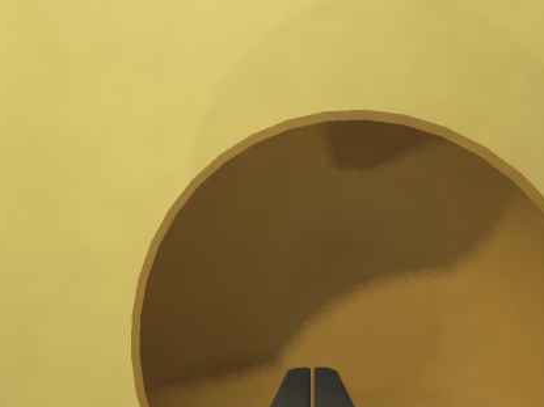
line length the bowl at 375,300 to point 79,1 - 182 millimeters
extra camera distance point 88,240 compared to point 540,228 - 82 millimeters
straight-line distance point 294,284 to point 408,355 - 48 millimeters
farther from viewpoint the bowl at 375,300 vs point 7,301 - Point 7,301
point 408,355 depth from viewpoint - 170 millimeters
lens-to-point 294,284 distance - 181 millimeters
